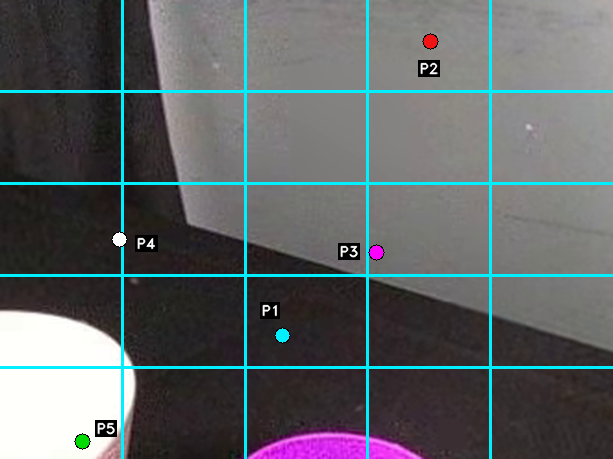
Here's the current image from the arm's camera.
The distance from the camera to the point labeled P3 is 85 centimeters.
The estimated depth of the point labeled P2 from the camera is 73 centimeters.
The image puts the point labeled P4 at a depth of 55 centimeters.
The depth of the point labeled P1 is 41 centimeters.
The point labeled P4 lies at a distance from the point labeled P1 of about 19 centimeters.
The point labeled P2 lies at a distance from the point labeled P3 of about 25 centimeters.
